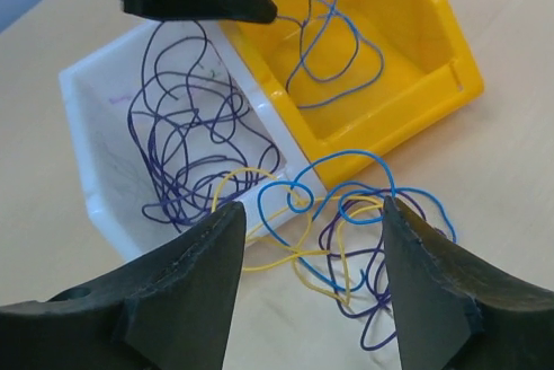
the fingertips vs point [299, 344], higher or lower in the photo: higher
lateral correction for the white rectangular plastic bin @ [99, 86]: left
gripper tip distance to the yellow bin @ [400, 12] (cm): 20.5
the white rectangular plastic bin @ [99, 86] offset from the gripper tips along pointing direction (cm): 16.9
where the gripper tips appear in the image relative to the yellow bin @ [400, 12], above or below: below
